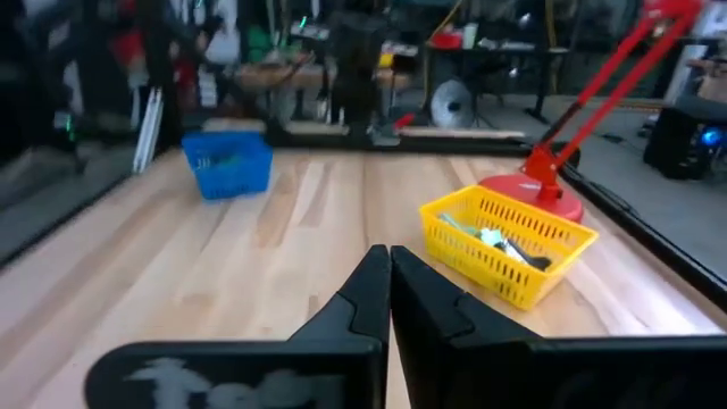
| the yellow basket at (x=549, y=236) camera distance | 408 mm |
| the yellow basket at (x=549, y=236) width | 147 mm |
